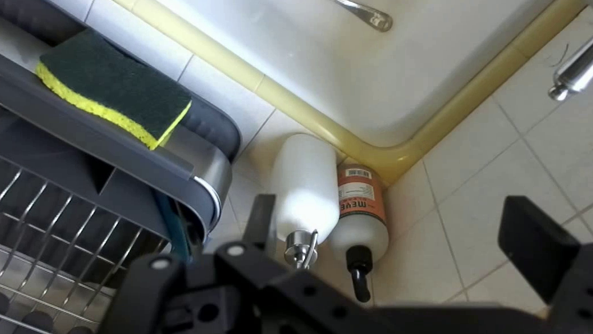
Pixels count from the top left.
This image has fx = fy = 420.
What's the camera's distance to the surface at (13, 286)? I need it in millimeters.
613
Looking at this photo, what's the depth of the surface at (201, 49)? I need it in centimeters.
46.6
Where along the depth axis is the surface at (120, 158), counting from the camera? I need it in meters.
0.368
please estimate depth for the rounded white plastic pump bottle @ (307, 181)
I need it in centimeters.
42.2
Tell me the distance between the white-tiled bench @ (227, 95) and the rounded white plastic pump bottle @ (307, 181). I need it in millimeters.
151
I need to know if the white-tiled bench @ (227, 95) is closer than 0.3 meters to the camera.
No
